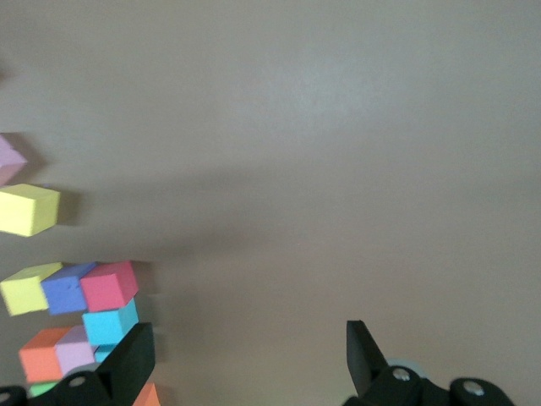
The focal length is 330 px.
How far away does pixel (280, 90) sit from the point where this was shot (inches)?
Roughly 20.0 inches.
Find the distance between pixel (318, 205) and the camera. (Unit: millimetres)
550 millimetres or so.
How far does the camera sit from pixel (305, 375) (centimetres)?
Maybe 62.5 centimetres.
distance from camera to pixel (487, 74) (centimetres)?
I'd estimate 50.9 centimetres.
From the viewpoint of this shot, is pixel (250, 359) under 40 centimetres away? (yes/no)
no
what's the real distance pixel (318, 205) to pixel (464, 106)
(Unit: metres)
Best guess: 0.281 metres.
